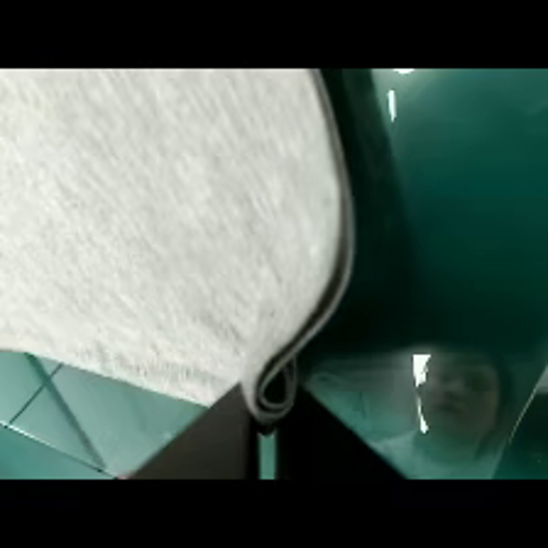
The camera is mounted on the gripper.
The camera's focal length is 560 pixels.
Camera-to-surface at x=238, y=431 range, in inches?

4.9

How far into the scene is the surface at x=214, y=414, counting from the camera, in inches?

5.3

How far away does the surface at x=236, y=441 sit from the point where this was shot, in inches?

4.7

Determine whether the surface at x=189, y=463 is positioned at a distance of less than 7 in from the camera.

yes

